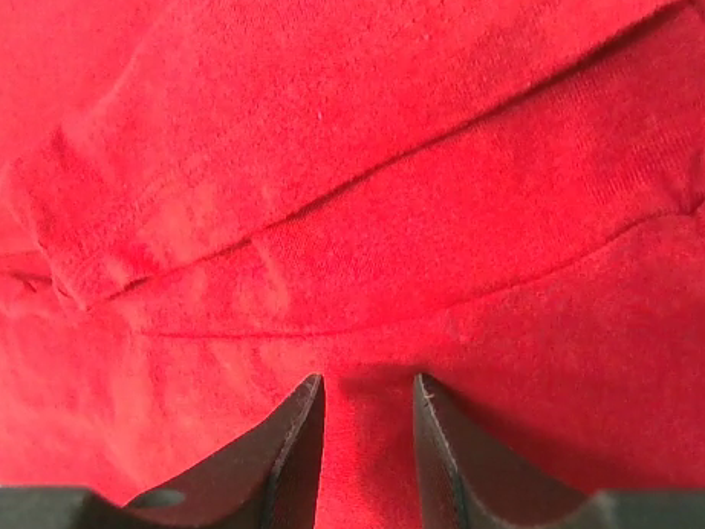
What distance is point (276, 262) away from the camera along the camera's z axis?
15.0 cm

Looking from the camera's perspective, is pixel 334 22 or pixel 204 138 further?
pixel 204 138

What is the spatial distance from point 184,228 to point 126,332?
6.5 centimetres

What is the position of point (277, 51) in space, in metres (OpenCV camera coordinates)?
(-0.016, -0.046, 0.136)

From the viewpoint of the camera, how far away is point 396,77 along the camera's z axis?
0.404 ft

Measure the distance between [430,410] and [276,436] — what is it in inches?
1.22

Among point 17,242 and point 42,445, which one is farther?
point 42,445

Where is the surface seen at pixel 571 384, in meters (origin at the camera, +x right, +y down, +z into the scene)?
(0.044, 0.024, 0.118)

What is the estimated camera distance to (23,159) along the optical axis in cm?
19.0

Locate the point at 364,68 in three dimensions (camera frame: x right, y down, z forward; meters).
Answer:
(0.003, -0.040, 0.127)

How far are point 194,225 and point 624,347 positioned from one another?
110 mm

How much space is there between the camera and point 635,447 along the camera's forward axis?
0.113 metres

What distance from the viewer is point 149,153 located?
0.165m

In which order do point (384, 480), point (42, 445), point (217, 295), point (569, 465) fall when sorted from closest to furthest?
point (569, 465) < point (384, 480) < point (217, 295) < point (42, 445)

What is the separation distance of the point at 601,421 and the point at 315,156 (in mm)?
83

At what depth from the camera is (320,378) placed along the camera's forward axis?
0.140 metres

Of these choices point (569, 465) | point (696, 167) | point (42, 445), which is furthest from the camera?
point (42, 445)

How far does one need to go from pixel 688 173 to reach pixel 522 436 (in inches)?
2.45

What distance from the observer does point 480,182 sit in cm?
12.1

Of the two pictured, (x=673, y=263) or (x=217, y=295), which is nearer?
(x=673, y=263)

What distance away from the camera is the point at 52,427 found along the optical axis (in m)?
0.264

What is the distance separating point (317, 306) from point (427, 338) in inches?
1.14

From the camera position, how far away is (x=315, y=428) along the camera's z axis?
4.87 inches
